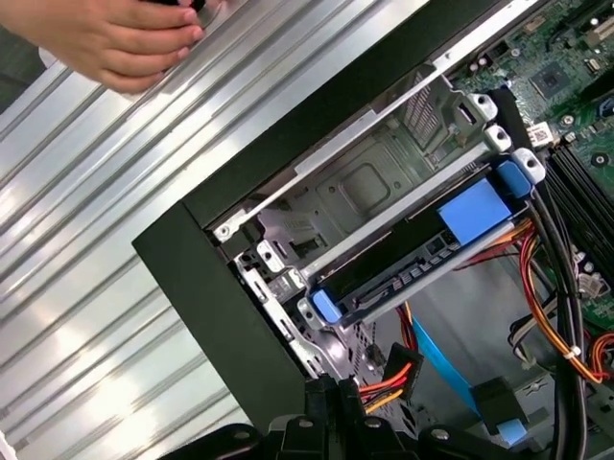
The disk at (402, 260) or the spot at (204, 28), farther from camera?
the spot at (204, 28)
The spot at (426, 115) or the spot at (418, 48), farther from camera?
the spot at (426, 115)
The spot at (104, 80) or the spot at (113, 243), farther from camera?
the spot at (113, 243)
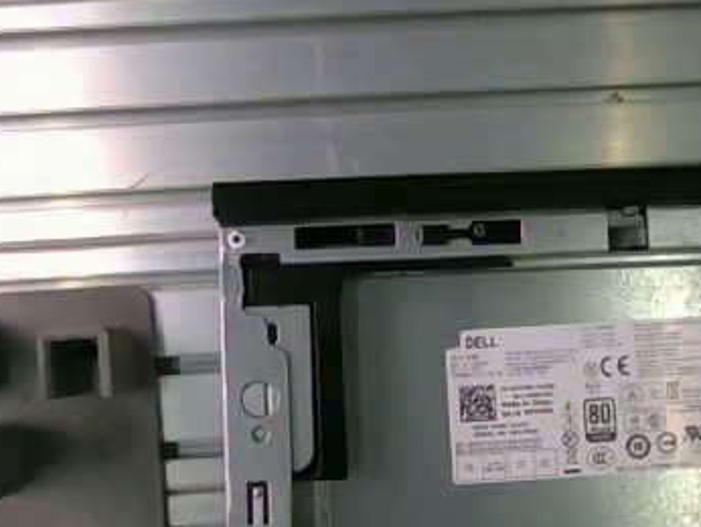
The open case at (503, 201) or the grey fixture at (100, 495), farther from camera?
the grey fixture
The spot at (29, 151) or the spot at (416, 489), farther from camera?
the spot at (29, 151)
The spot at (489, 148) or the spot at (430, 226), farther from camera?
the spot at (489, 148)
